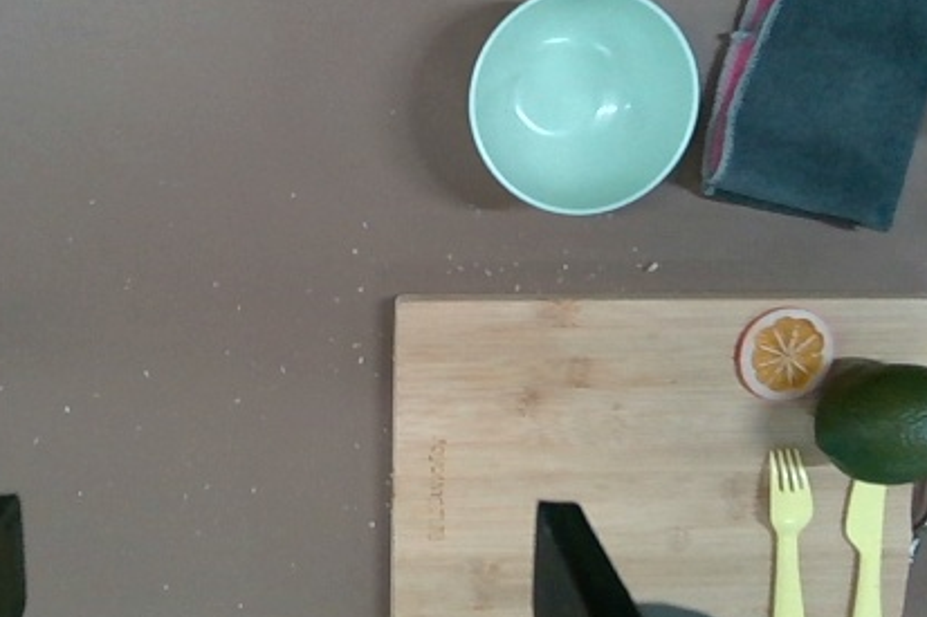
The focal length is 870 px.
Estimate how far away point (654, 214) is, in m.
0.514
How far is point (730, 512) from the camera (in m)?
0.536
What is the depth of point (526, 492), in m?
0.531
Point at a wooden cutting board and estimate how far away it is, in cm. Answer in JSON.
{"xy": [611, 404], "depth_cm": 52.1}
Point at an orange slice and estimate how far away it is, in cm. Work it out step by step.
Position in the image: (784, 348)
Edge pixels: (737, 353), (833, 353)
Span in the image = 833 - 737 = 96 px
Real span: about 5.8 cm
Depth = focal length * real span / span in the image = 870 * 5.8 / 96 = 52.6 cm
